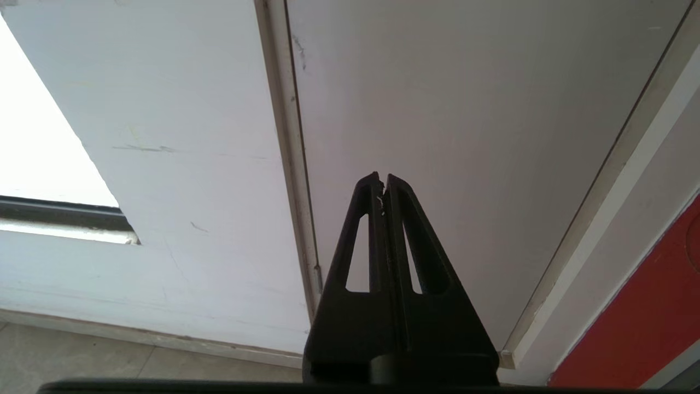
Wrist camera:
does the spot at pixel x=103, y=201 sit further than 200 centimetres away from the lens No
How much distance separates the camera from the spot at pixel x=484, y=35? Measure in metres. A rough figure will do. 0.47 metres
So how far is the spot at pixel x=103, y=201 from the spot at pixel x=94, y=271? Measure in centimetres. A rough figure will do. 24 centimetres
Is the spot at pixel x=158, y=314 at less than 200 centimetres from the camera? Yes
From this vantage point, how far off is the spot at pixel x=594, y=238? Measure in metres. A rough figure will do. 0.64 metres
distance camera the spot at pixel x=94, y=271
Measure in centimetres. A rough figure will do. 100 centimetres
